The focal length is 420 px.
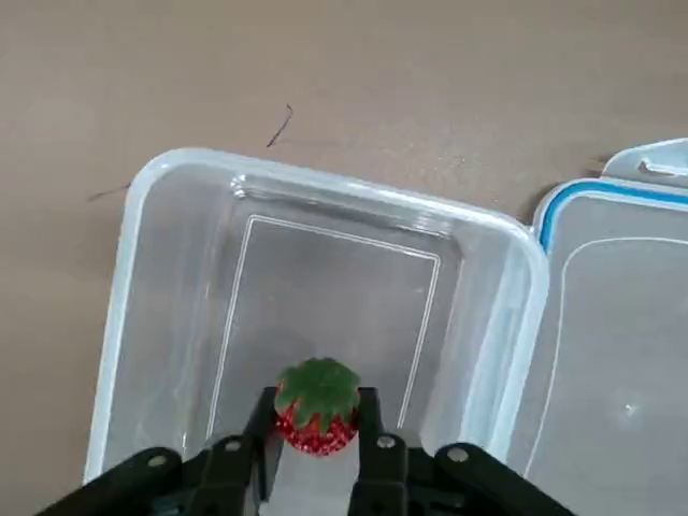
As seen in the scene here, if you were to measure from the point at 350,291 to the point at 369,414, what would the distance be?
0.231ft

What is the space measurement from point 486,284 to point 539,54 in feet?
0.33

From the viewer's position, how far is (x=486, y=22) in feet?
0.57

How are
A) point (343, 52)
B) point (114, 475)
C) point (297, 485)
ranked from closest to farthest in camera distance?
point (114, 475) → point (343, 52) → point (297, 485)

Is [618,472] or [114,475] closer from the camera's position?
[114,475]

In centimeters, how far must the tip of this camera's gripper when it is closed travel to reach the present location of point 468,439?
6.2

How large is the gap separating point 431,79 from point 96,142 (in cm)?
15.2

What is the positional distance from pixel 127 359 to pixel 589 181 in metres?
0.19

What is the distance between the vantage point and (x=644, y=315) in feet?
0.60

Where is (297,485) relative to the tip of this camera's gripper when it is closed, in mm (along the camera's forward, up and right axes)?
(46, -55, -15)

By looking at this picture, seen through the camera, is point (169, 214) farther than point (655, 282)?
No

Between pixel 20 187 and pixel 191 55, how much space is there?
0.10 m

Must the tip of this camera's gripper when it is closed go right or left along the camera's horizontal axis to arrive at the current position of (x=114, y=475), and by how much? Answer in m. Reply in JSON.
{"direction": "left", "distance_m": 0.046}

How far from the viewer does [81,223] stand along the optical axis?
192 millimetres

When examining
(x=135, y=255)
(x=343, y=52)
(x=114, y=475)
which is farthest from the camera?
(x=343, y=52)

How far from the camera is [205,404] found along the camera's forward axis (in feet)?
0.65

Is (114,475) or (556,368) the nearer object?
(114,475)

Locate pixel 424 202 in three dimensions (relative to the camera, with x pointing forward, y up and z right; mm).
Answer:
(122, 17, 23)

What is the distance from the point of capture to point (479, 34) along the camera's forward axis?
174 millimetres

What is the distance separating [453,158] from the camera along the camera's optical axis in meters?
0.18

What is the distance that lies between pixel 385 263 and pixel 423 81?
0.08 m

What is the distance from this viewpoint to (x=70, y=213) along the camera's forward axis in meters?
0.19

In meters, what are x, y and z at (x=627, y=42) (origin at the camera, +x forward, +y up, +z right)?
(0.172, 0.090, 0.117)

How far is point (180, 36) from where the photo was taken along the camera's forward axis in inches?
7.08

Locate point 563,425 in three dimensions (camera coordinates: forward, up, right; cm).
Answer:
(19.0, -7.6, 10.1)

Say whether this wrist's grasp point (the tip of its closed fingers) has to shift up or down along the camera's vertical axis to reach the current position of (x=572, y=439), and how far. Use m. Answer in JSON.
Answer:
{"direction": "down", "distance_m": 0.028}

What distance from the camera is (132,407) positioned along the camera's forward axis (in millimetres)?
169
